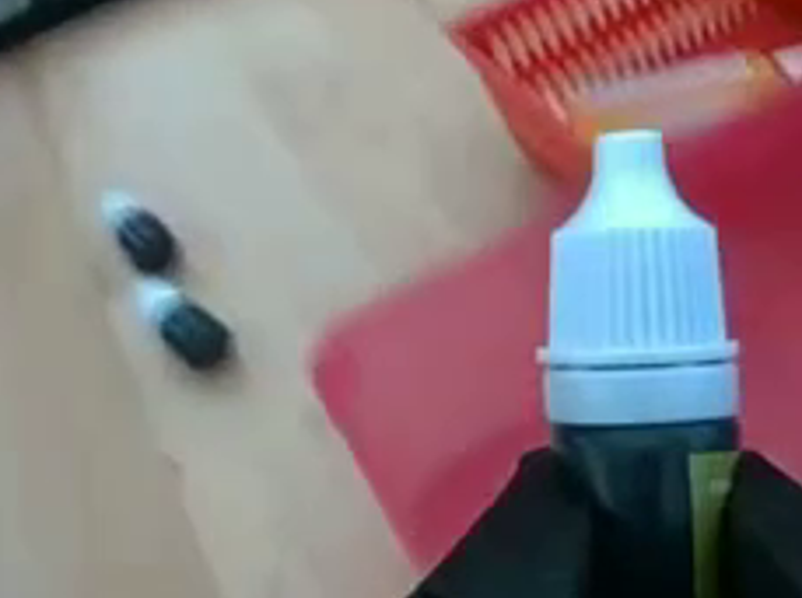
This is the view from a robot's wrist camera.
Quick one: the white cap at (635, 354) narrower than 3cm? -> Yes
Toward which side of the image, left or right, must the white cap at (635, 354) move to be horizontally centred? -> Left
